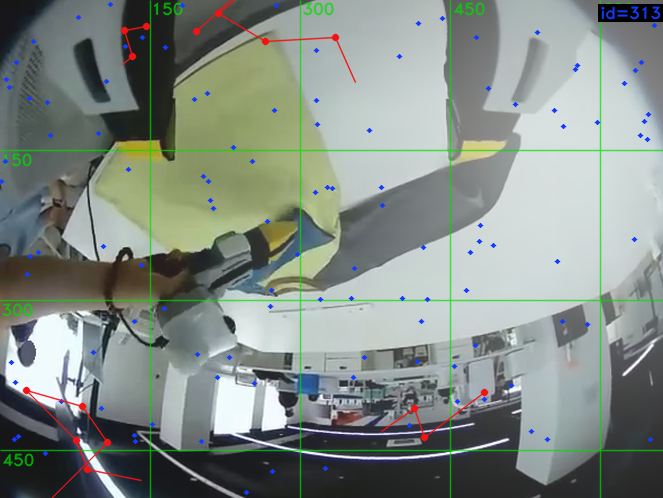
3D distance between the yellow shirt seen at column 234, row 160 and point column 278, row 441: 7.564 m
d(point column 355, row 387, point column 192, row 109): 5.922 m
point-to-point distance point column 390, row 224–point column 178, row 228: 0.339 m
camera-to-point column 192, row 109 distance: 0.182 m
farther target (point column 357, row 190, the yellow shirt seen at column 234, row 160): point column 357, row 190
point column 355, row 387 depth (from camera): 4.958 m
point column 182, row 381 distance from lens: 3.281 m
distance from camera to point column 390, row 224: 0.322 m
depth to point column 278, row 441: 5.080 m
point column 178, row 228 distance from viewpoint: 0.339 m
